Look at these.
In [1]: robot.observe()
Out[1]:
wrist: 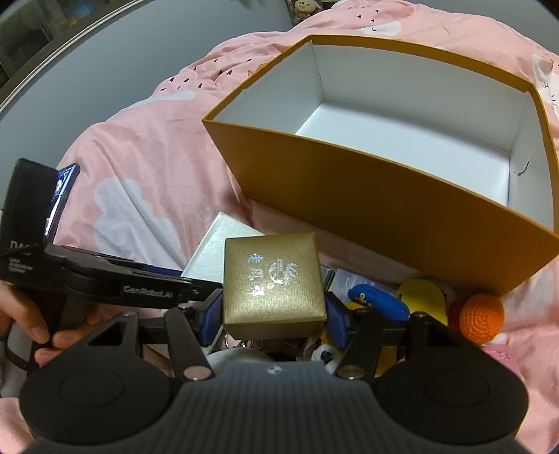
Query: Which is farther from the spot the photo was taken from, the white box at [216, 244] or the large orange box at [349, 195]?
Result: The white box.
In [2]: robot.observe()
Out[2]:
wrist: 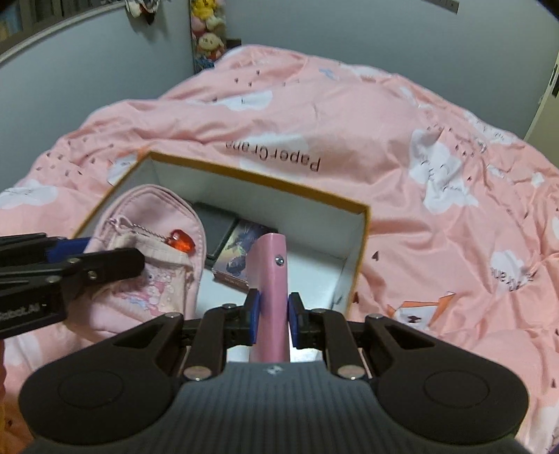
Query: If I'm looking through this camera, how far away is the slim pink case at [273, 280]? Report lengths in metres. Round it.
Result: 0.14 m.
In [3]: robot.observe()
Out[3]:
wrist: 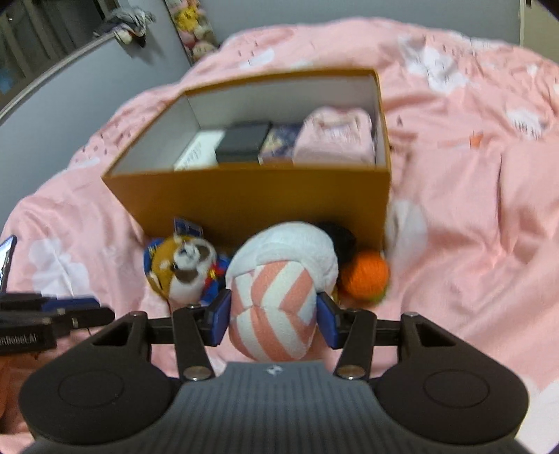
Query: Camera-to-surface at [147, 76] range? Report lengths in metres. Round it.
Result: 1.42 m.
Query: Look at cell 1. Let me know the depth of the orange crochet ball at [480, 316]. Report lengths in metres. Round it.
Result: 0.15 m.
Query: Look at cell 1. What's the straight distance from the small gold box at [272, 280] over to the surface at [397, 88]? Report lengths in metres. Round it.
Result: 0.31 m.
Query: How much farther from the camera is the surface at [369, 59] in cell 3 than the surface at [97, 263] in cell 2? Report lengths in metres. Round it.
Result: 0.26 m.
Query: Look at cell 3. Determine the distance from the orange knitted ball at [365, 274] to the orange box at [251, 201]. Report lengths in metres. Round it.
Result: 0.12 m.
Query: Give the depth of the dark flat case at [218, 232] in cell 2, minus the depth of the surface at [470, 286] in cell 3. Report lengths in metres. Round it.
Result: 0.19 m.
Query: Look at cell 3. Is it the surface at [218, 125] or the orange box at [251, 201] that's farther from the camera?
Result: The surface at [218, 125].
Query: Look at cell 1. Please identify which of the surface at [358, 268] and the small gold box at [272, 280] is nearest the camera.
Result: The small gold box at [272, 280].
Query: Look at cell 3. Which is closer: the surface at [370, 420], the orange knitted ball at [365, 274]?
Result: The surface at [370, 420].
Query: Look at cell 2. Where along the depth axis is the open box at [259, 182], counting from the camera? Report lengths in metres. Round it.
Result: 0.30 m.
